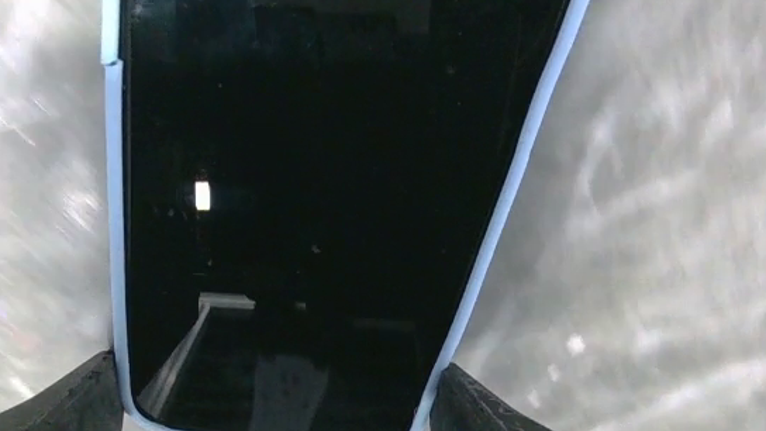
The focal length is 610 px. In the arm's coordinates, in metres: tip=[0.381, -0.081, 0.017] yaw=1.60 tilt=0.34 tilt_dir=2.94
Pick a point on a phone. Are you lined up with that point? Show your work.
Phone: pixel (330, 88)
Spot straight below the gripper: (284, 370)
Error right in the picture ≈ 0.009 m
Error up in the picture ≈ 0.069 m
Picture right, in the arm's axes = (cos(yaw), sin(yaw)) = (cos(1.60), sin(1.60)) = (-0.029, 1.000)
Picture up, in the arm's axes = (-sin(yaw), cos(yaw)) = (-1.000, -0.029)
Move = error right · picture right + error up · picture up = 0.009 · (-0.029, 1.000) + 0.069 · (-1.000, -0.029) = (-0.069, 0.007) m
New position = tip + move = (0.381, -0.081) + (-0.069, 0.007) = (0.312, -0.074) m
Distance to move = √((-0.069)² + 0.007²) = 0.069 m
Lined up (within 0.02 m)? 0.069 ≥ 0.02, so no
